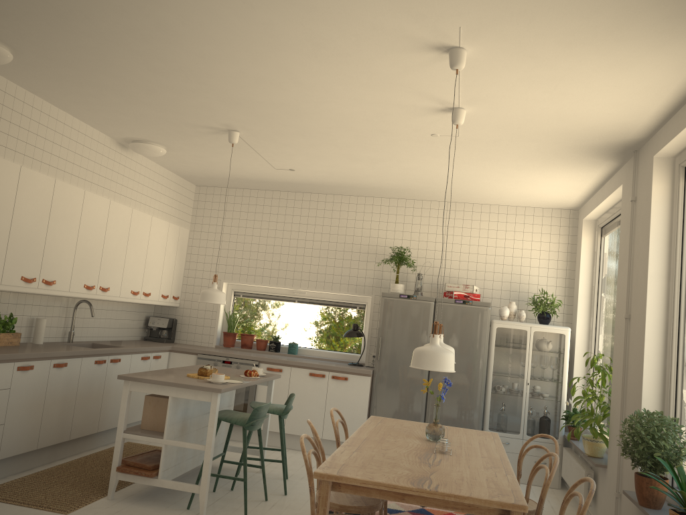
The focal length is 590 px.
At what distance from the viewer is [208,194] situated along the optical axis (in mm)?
7434

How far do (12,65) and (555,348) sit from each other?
17.4 ft

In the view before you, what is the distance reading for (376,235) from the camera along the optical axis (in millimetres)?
6966

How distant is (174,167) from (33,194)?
6.71 ft

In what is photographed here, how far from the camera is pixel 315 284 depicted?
7026 millimetres

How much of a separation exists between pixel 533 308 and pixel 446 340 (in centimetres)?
99

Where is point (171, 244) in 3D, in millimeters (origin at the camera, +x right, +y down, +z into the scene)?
(-2014, -102, 6964)

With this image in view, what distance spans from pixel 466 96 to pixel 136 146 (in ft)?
10.8

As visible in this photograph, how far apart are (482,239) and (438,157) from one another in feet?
6.13

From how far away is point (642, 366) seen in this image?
3.92 metres

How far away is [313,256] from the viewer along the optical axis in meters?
7.08

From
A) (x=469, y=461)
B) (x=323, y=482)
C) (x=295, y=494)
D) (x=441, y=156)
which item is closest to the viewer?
(x=323, y=482)

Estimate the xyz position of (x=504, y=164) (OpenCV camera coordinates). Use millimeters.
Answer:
(1403, -767, 5153)

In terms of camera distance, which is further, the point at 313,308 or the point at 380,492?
the point at 313,308

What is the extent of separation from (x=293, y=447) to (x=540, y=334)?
2.84 meters

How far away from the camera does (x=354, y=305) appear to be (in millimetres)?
7088

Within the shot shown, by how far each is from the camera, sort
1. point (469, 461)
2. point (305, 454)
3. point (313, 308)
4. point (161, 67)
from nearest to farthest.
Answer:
point (305, 454) → point (469, 461) → point (161, 67) → point (313, 308)

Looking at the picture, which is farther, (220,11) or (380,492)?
(220,11)

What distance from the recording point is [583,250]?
6284 mm

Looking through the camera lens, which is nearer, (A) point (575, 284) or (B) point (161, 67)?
(B) point (161, 67)

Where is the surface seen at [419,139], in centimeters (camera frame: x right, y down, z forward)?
(61, -90, 472)

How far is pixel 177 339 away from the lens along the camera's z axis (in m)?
7.26

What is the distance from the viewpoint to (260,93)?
409cm
